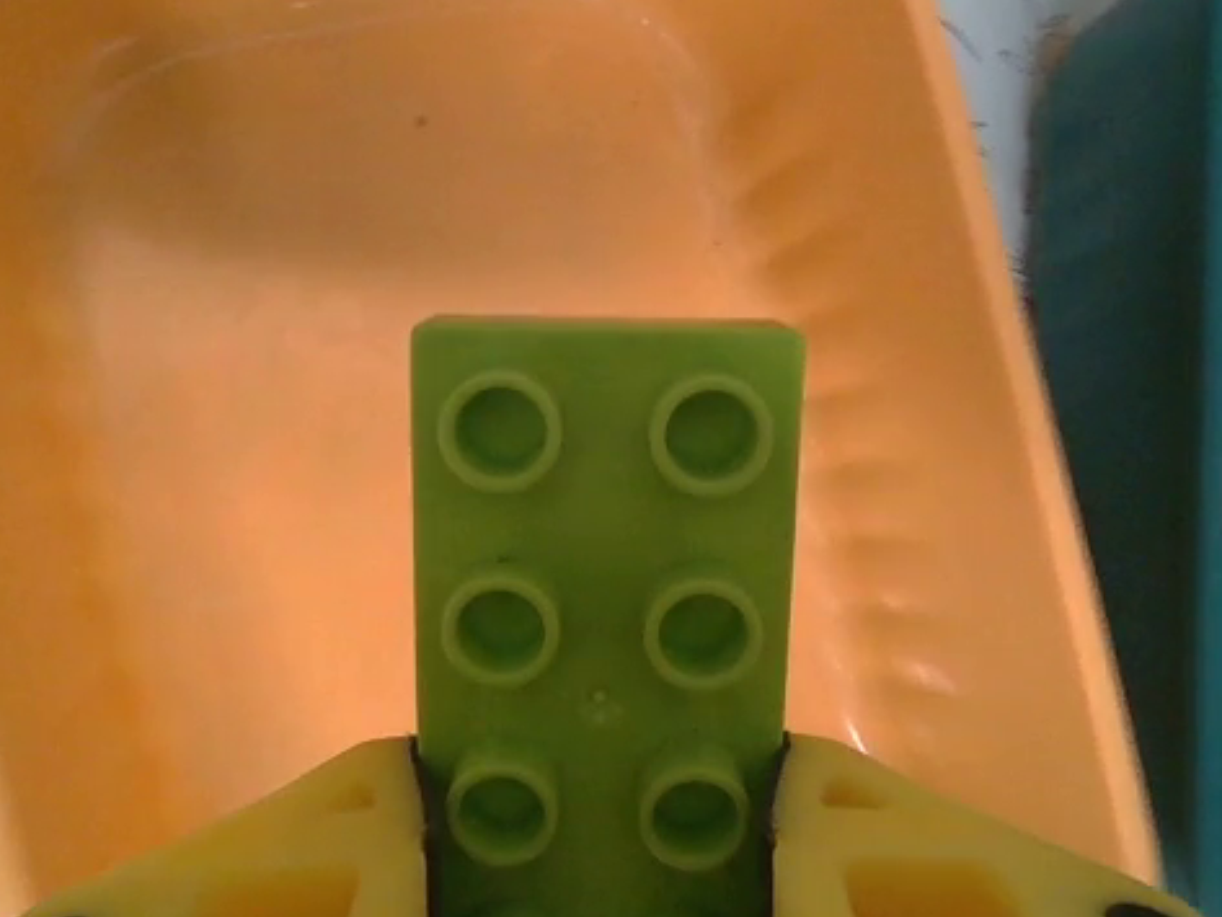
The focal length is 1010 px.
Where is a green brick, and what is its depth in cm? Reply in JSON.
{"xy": [605, 468], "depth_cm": 8.1}
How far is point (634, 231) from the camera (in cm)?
21.5
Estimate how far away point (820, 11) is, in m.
0.180
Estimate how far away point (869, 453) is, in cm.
20.3
